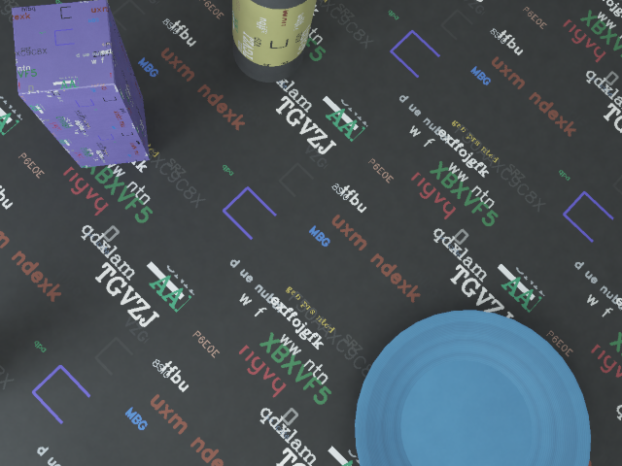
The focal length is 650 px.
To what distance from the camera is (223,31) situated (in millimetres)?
682

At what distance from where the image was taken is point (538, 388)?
0.645 metres

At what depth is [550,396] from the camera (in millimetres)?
642

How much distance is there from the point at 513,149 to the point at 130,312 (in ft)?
1.412

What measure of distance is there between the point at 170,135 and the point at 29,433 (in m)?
0.319

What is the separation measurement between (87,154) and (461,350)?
0.409m

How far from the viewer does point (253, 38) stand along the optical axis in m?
0.590

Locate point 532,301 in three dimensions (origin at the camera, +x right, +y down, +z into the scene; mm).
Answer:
(225, 70, 670)

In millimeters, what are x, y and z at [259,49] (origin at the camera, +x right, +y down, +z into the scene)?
(-49, -173, 608)

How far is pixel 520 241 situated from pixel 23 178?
1.672 ft

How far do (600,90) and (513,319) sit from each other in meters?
0.279

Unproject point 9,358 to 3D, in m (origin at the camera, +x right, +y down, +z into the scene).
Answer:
(-0.287, 0.120, 0.600)

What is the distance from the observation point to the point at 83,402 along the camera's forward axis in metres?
0.601

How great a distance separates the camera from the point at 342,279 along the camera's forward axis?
2.136 ft

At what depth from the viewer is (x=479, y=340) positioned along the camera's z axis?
64.5cm

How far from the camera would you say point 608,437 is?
0.655 m

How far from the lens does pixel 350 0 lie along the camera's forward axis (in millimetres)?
705

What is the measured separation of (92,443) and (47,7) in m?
0.387
